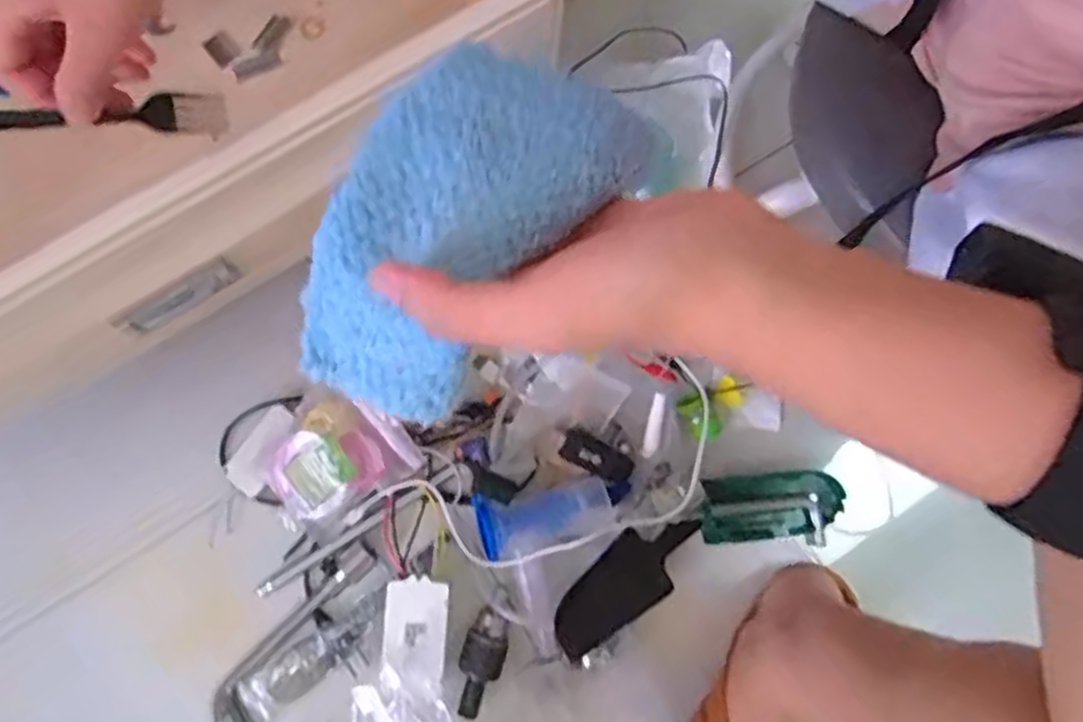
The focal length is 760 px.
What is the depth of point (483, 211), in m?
0.246
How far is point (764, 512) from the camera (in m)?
0.593
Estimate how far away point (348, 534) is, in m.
0.593
